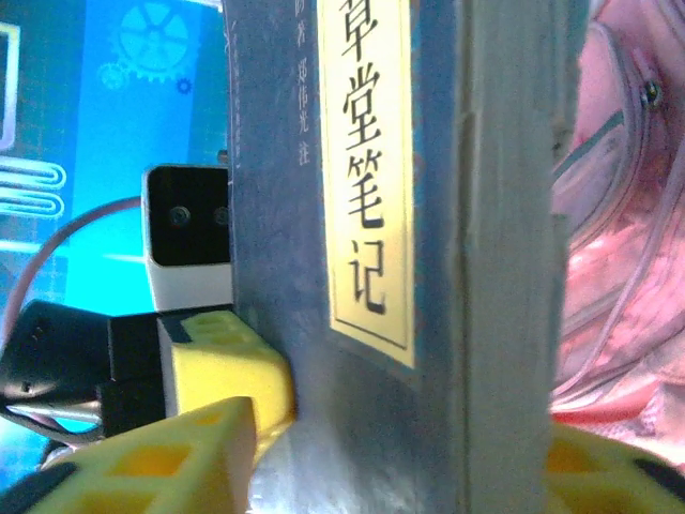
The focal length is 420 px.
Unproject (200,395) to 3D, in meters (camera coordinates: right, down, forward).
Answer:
(-0.037, 0.035, 0.108)

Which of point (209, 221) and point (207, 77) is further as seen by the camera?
point (207, 77)

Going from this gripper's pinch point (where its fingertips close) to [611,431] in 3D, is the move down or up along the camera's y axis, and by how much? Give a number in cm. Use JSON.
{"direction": "down", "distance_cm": 5.2}

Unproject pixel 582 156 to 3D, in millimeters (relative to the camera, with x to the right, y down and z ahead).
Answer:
(126, -55, 219)

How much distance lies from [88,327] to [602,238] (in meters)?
0.27

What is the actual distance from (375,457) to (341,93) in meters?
0.06

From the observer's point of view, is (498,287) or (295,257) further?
(295,257)

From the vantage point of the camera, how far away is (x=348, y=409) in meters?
0.08

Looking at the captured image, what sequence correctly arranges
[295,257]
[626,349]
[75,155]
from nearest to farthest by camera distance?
[295,257] < [626,349] < [75,155]

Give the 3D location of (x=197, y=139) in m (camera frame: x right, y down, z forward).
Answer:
(-0.275, -0.228, 0.782)

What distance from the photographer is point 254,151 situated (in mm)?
120

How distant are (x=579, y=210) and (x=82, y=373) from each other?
0.27 meters

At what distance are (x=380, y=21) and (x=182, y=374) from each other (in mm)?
93

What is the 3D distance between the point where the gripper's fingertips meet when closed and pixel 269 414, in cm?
2.1

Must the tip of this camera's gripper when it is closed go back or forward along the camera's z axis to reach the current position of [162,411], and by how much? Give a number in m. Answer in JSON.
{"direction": "forward", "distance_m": 0.070}

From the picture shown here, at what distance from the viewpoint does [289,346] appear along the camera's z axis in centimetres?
10.2

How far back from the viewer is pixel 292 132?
0.09 m

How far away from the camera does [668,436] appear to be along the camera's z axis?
202 mm

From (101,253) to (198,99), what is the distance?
0.33 m

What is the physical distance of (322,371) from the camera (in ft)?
0.28

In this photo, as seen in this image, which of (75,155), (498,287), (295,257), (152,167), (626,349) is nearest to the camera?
(498,287)

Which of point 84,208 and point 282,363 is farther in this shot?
point 84,208

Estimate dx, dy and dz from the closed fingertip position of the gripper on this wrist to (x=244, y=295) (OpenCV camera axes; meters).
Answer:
(-0.034, -0.023, 0.045)

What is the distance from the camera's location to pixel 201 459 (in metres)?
0.07

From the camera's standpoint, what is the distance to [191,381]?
4.25 inches

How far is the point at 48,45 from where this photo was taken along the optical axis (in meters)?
0.67
